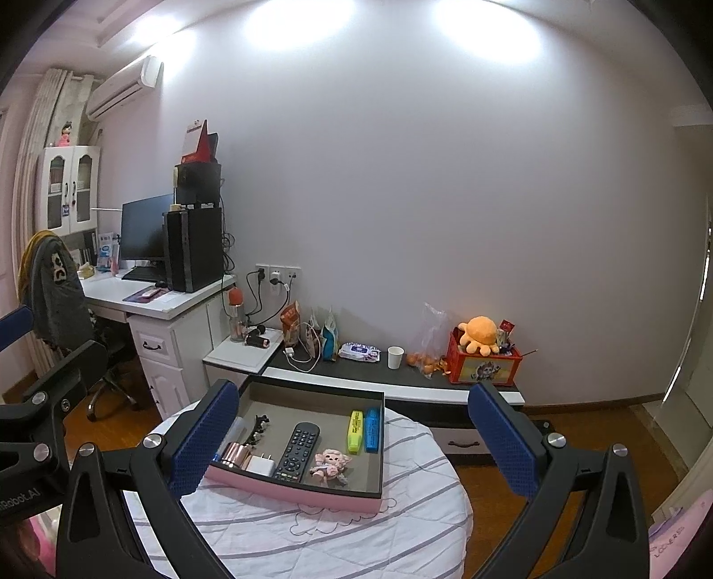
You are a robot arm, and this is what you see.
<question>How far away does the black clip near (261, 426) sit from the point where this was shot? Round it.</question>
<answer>The depth is 45 centimeters.</answer>
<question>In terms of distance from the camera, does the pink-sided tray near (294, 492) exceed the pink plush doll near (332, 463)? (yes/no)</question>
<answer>No</answer>
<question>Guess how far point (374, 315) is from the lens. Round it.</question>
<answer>133 centimeters.</answer>
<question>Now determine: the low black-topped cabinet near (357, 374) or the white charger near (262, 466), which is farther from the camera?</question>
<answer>It would be the low black-topped cabinet.</answer>
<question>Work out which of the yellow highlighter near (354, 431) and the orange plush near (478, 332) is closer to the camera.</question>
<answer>I'd say the yellow highlighter.</answer>
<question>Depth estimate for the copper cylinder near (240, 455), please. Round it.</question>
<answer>35 centimeters, roughly.</answer>
